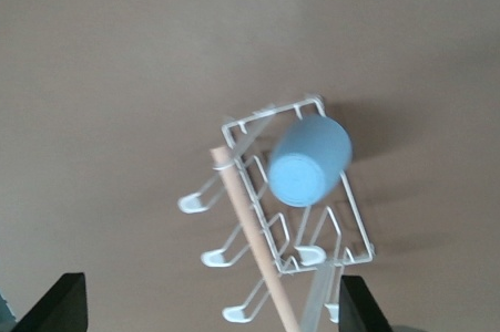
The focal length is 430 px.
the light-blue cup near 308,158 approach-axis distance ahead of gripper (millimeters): 223
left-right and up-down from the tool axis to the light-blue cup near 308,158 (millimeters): right: 72; up: 25
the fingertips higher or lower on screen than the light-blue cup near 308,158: lower
